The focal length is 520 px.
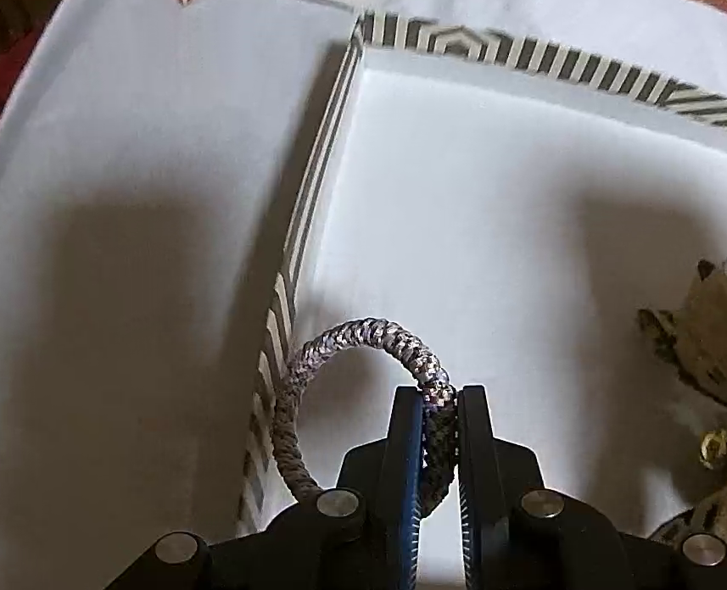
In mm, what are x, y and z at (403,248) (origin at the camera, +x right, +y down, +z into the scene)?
(15, -18, 198)

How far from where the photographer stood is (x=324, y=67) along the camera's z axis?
237 millimetres

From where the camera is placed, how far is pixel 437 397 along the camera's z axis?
4.67 inches

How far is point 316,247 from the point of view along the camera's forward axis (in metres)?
0.191

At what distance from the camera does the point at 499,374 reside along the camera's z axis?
18.0cm

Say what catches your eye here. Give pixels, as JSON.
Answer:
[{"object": "braided grey ring bracelet", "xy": [306, 377]}]

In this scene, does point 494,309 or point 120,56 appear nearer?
point 494,309

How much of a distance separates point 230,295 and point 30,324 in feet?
0.300

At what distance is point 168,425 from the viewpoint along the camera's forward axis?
173 millimetres

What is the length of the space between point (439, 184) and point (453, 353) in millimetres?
71

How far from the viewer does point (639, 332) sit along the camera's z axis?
186mm

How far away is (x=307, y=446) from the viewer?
0.168m

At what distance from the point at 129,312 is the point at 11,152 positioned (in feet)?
0.418

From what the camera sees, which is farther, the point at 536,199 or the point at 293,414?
the point at 536,199

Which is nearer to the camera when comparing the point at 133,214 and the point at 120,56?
the point at 133,214

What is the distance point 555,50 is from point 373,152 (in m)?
0.092

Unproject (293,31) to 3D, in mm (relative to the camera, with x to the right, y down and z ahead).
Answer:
(-40, -136, 247)

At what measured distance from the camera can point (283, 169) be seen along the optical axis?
21.3 centimetres
